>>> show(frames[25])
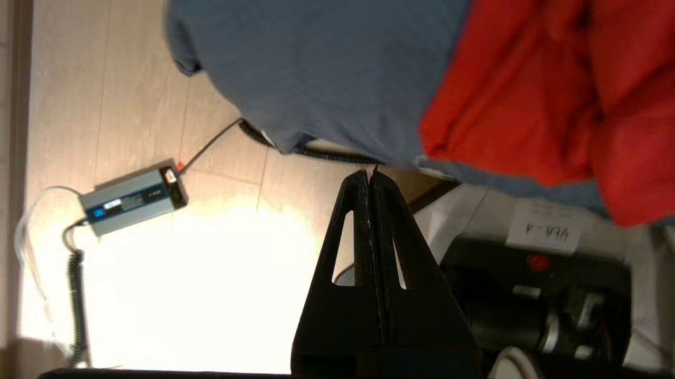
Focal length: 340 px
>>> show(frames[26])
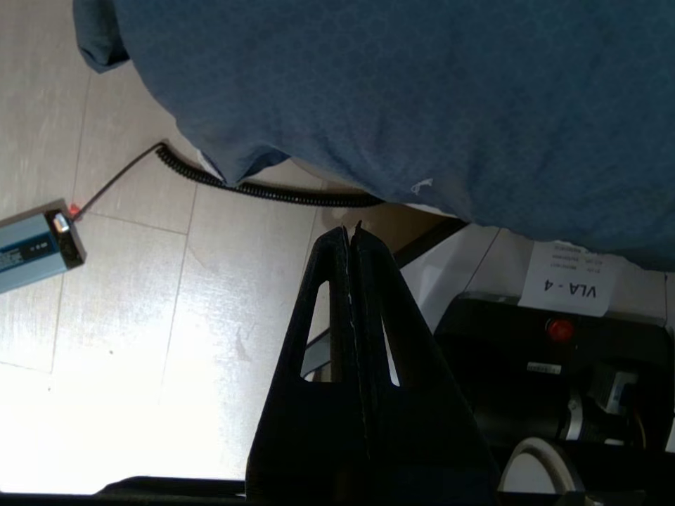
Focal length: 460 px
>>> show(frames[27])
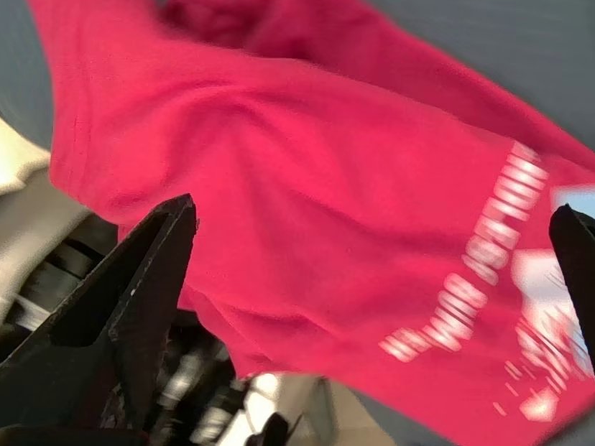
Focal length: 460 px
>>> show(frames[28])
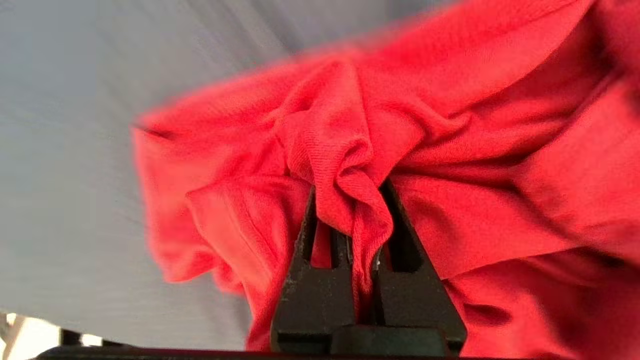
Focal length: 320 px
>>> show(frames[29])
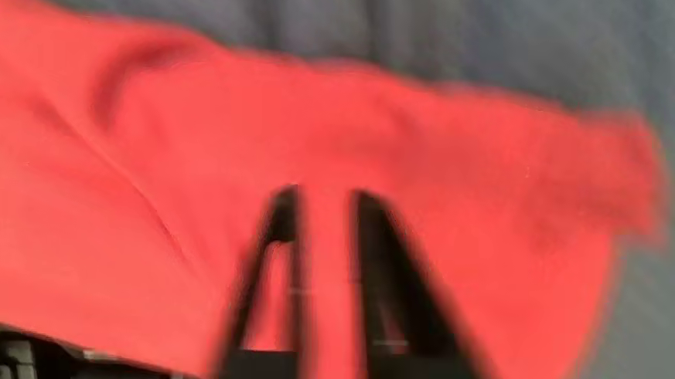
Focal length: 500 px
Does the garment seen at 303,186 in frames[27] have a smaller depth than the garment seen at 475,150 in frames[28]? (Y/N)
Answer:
N
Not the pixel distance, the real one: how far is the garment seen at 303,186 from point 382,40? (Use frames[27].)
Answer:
8.1 centimeters
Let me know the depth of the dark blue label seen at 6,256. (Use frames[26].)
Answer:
71.6 centimeters
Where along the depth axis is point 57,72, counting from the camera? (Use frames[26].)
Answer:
65.6 centimeters
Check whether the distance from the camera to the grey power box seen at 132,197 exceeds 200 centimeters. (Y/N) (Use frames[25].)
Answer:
N
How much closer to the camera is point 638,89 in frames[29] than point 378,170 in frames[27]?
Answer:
3.0 centimeters
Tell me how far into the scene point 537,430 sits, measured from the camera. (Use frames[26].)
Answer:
58.6 centimeters
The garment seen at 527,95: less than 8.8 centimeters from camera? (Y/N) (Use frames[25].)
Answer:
N
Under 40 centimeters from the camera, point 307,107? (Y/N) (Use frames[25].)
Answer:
Y
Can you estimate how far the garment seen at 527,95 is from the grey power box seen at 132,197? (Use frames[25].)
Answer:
83.8 centimeters
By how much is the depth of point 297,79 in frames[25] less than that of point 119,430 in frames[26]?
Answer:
60.5 centimeters
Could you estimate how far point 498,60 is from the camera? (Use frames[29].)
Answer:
15.6 centimeters
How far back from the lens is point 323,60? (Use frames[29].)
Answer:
16.1 centimeters
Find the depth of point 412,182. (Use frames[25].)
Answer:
72.8 centimeters
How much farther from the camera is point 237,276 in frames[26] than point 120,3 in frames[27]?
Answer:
56.6 centimeters
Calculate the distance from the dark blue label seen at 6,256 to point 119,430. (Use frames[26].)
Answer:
37.3 centimeters
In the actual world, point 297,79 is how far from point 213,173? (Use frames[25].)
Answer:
60.5 centimeters
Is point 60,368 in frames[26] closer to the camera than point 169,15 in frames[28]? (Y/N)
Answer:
N
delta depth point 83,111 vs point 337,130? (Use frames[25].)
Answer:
51.9 centimeters
